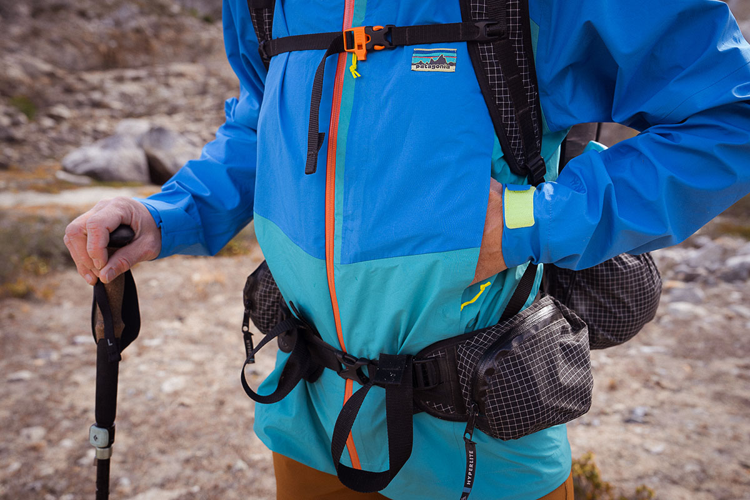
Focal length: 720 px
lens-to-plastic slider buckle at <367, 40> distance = 77.1 centimeters
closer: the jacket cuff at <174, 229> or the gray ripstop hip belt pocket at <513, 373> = the gray ripstop hip belt pocket
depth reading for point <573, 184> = 75.3 centimeters
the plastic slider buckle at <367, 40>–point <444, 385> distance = 38.8 centimeters
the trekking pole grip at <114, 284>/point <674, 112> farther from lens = the trekking pole grip at <114, 284>
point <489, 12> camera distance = 73.4 centimeters
